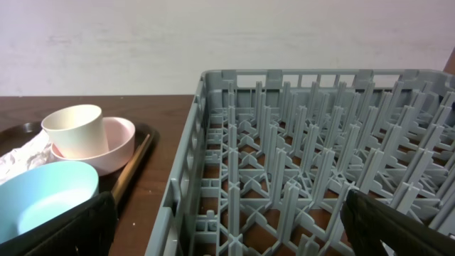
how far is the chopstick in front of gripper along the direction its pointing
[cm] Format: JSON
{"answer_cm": 17.7}

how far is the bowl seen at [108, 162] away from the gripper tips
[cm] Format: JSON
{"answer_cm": 28.7}

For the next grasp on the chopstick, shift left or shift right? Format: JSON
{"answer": "left"}

